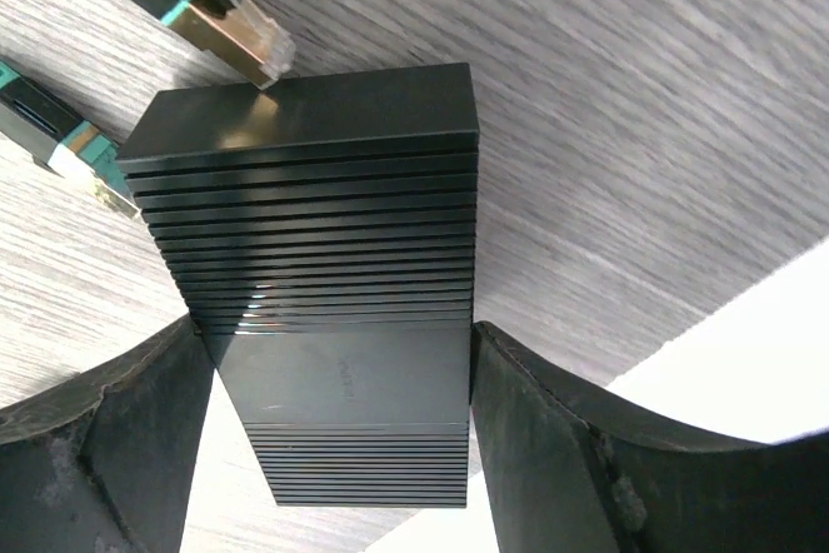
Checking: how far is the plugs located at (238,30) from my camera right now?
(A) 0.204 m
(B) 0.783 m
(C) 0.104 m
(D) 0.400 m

(C) 0.104 m

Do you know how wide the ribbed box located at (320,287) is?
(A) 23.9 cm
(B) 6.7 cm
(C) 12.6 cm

(B) 6.7 cm

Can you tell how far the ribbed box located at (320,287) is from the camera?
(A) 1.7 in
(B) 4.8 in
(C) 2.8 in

(B) 4.8 in

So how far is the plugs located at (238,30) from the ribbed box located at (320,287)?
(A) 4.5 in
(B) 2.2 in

(B) 2.2 in

